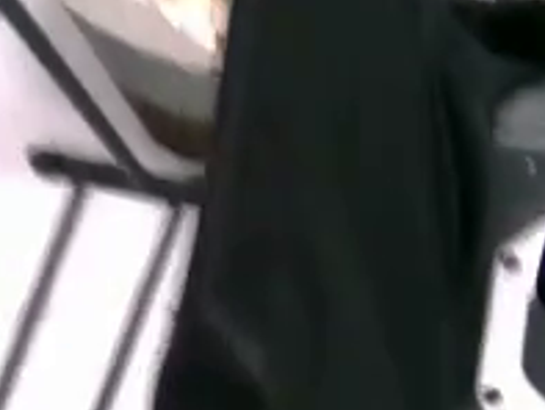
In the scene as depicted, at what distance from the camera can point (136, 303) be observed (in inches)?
48.71

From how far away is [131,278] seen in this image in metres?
1.25

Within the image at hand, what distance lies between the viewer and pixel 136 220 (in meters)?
1.30

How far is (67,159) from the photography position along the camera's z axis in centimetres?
134.2

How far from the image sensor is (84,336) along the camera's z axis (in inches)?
48.38

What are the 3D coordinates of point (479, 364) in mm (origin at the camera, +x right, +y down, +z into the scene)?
(85, 67, 390)

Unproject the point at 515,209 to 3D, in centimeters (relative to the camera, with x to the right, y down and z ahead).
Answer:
(10.6, 0.3, 42.5)

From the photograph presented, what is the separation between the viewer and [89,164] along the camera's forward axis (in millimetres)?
1334

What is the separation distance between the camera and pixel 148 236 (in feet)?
4.20

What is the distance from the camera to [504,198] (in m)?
0.43

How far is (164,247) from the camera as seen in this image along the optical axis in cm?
126.4

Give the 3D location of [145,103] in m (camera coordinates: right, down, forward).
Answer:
(-0.170, -0.132, 1.188)
